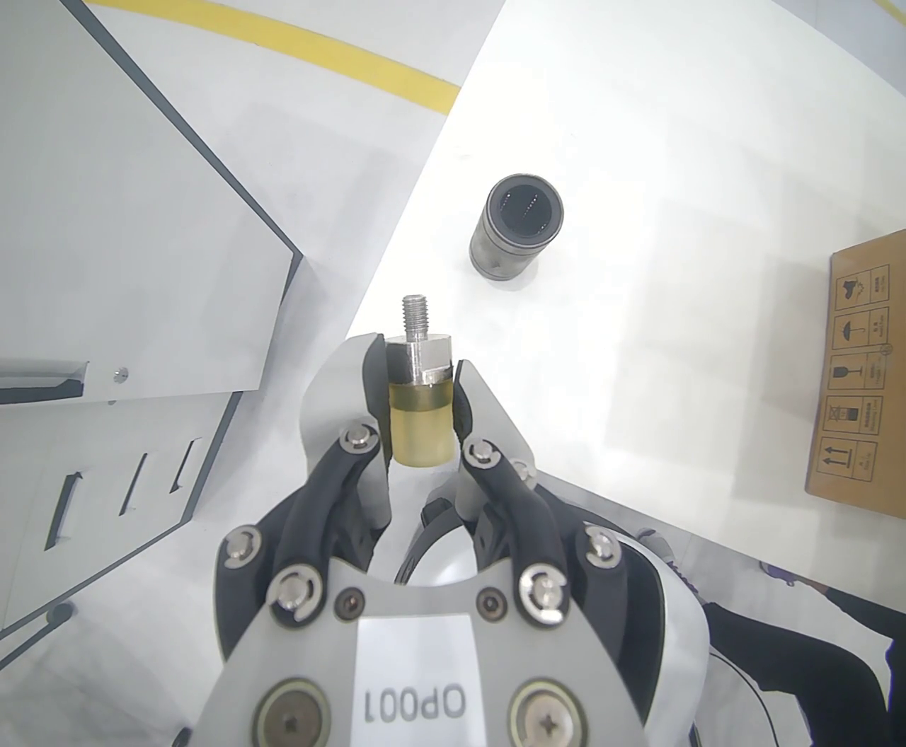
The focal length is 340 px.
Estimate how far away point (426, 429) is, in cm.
12.1
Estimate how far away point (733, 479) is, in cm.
28.4
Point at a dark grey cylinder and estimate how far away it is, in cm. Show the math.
Position in the image: (520, 218)
Edges: (486, 201), (540, 252)
Size in pixels = sqrt((540 - 486)**2 + (252 - 201)**2) = 74 px
Real size ~ 4.7 cm
Depth = focal length * real size / size in pixels = 340 * 4.7 / 74 = 21.6 cm
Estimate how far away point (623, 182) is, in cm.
29.4
